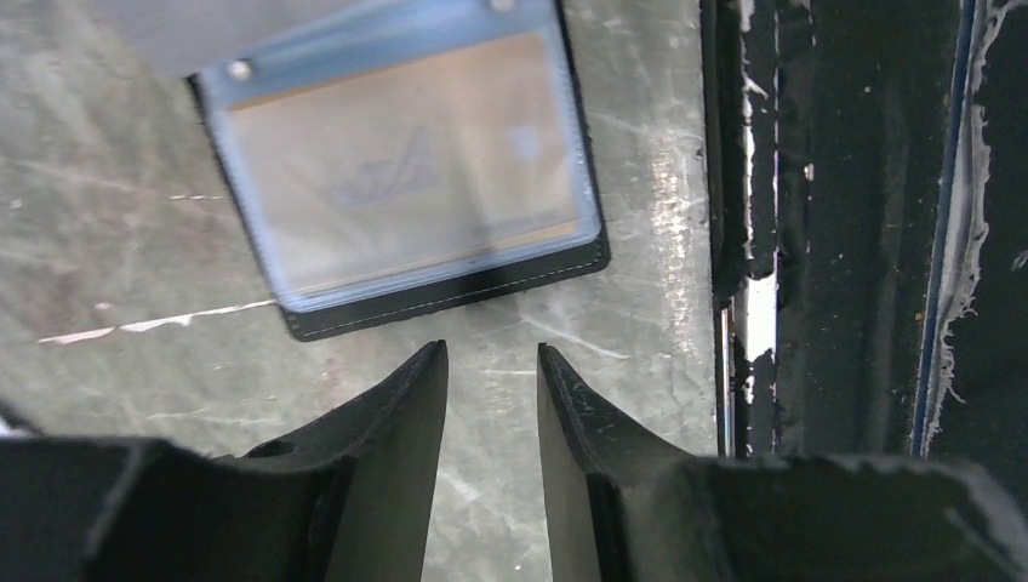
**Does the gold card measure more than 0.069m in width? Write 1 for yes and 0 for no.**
0

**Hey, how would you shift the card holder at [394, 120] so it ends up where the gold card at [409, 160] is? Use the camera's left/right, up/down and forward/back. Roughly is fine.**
right 0.00m, down 0.01m, forward 0.00m

